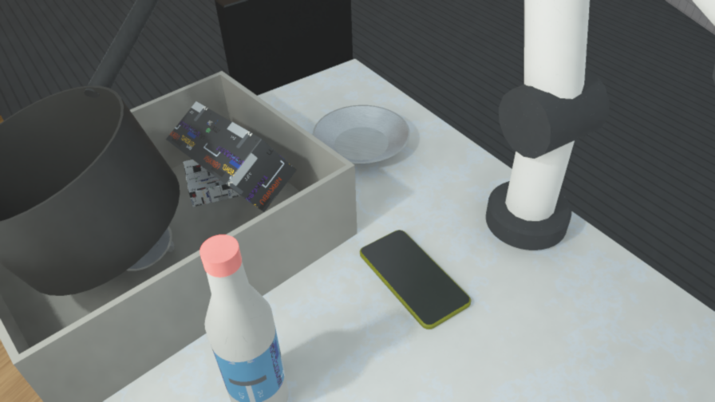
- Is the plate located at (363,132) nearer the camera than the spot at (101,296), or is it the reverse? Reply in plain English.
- The spot at (101,296), I think.
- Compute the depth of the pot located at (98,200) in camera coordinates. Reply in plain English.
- Estimated at 54.1 cm.
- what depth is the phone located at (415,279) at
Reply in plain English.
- About 71.2 cm.
